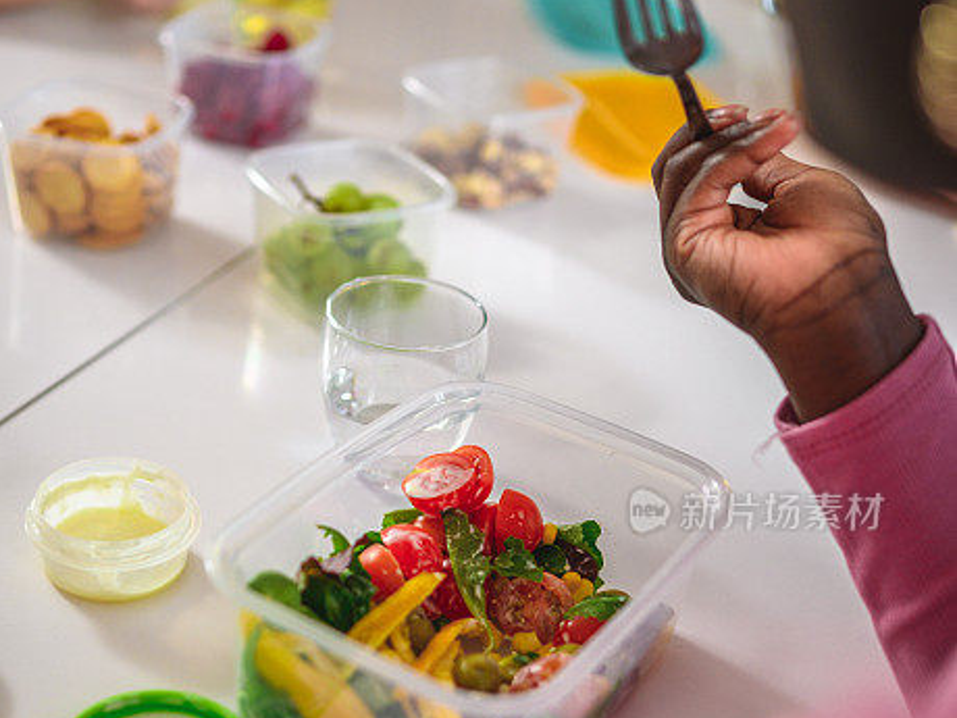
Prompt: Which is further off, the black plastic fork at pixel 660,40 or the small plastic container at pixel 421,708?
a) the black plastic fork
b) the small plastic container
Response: a)

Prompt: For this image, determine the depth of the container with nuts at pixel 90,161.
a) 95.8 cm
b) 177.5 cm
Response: a)

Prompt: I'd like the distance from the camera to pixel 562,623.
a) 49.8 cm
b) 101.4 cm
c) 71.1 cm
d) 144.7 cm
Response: c)

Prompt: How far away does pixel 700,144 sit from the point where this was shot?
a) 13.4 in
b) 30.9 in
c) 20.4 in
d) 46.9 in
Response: b)

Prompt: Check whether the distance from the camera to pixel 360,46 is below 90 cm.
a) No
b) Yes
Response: a)

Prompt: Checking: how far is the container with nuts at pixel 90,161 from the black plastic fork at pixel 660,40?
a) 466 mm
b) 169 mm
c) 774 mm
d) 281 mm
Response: d)

